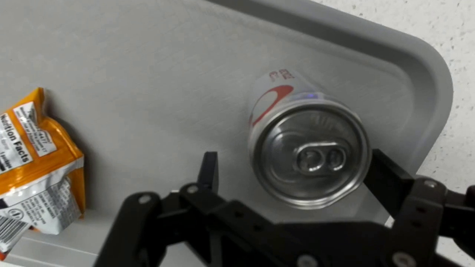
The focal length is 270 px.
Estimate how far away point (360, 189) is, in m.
0.25
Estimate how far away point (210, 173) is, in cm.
13.2
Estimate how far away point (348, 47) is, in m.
0.21
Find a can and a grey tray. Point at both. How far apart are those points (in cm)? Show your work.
Can: at (310, 149), depth ~ 12.1 cm
Grey tray: at (147, 66), depth ~ 21.3 cm
Offset in the image plane ~ 12.0 cm
Depth offset = 21.3 - 12.1 = 9.2 cm
Distance = sqrt(offset in the image plane**2 + depth offset**2) = sqrt(12.0**2 + 9.2**2) = 15.1 cm
